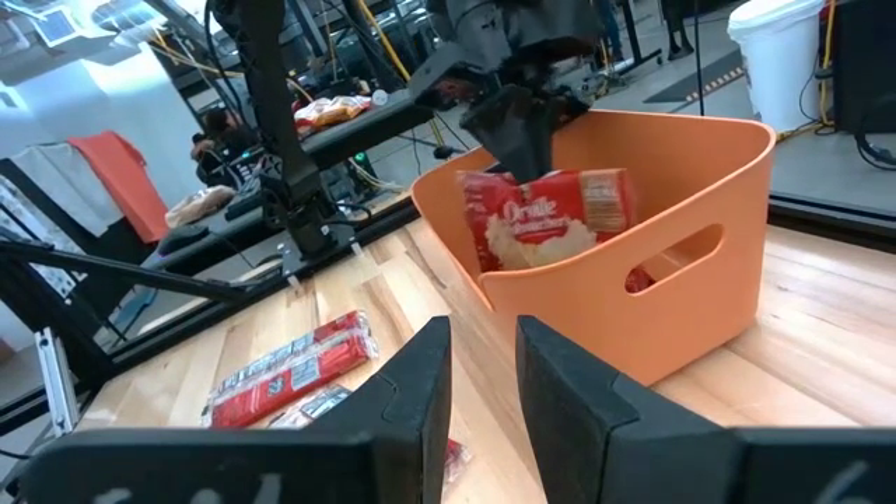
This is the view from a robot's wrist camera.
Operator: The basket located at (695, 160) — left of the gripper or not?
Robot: No.
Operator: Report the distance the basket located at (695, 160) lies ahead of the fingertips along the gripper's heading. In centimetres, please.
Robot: 21.0 cm.
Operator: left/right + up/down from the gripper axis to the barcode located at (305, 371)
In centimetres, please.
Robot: Left 14.5 cm and down 20.3 cm.
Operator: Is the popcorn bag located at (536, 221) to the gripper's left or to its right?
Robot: Right.
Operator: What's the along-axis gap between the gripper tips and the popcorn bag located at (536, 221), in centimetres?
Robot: 21.1 cm.
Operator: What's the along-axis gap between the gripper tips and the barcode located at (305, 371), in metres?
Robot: 0.271 m.
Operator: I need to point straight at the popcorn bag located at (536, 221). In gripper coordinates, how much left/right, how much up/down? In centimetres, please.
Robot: Right 5.3 cm and down 3.6 cm.
